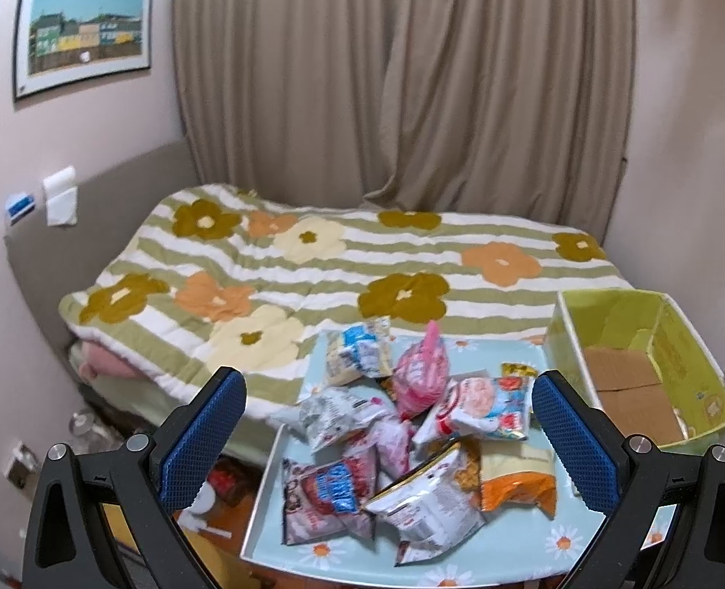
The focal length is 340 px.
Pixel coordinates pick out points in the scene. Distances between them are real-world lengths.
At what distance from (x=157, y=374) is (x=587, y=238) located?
174.1cm

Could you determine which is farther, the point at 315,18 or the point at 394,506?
the point at 315,18

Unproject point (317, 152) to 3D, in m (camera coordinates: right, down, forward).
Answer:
(-0.234, -0.697, 1.566)

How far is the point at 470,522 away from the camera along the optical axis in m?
0.306

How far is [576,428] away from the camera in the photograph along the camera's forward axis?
3.15 inches

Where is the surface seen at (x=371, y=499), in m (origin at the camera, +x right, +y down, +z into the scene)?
(0.005, 0.221, 0.317)

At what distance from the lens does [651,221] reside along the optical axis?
3.381 feet

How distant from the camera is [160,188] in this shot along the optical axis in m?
1.341

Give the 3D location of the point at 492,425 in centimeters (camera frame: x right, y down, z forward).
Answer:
(14.8, 15.4, 35.4)

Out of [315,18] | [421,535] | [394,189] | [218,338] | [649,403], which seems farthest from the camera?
[394,189]

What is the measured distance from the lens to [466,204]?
1591mm

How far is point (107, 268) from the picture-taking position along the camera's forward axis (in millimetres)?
1044

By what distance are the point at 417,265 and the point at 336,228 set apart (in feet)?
1.301

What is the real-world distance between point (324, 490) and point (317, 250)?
1.026m

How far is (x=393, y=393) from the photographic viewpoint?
52.7 centimetres

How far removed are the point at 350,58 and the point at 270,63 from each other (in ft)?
1.284

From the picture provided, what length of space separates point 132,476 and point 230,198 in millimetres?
1642

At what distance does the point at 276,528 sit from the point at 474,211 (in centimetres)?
160.0

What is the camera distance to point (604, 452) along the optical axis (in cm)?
6.5

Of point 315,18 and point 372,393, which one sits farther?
point 315,18

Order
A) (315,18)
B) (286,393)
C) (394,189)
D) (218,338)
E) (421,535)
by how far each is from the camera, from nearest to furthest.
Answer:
(421,535), (286,393), (218,338), (315,18), (394,189)

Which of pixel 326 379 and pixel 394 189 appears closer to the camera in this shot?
pixel 326 379

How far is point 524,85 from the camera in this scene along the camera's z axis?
1.175 metres
